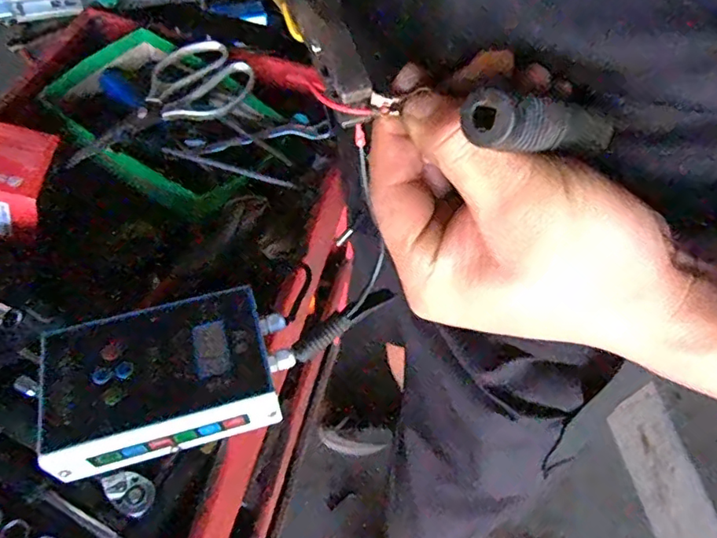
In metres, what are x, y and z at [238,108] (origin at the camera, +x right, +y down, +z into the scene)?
(-0.124, -0.166, 0.560)

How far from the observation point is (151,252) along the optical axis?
50.9 centimetres

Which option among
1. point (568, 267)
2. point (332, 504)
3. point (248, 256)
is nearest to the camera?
point (568, 267)

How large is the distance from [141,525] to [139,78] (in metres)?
0.44

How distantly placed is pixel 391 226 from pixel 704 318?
11.1 cm

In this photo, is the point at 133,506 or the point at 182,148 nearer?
the point at 133,506

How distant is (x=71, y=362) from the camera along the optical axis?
13.98 inches

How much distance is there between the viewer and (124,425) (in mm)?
335

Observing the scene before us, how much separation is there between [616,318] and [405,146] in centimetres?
9.3

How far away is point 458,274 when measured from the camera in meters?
0.19

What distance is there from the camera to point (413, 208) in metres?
0.20

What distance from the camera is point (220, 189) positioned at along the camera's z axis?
53.1 centimetres

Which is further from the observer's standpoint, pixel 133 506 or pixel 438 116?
pixel 133 506

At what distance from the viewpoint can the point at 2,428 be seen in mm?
372

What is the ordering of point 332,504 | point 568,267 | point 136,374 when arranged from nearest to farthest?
point 568,267 → point 136,374 → point 332,504

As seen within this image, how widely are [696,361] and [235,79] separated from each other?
1.726ft

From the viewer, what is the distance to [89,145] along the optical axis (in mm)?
512

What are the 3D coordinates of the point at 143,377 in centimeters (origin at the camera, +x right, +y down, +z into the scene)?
(-14.0, 7.0, 35.3)

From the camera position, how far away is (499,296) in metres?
0.19

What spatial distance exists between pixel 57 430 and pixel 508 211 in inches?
11.91

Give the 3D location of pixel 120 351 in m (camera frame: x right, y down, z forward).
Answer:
(-0.158, 0.055, 0.361)

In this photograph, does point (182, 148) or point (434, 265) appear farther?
point (182, 148)

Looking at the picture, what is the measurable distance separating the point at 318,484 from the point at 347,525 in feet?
0.31
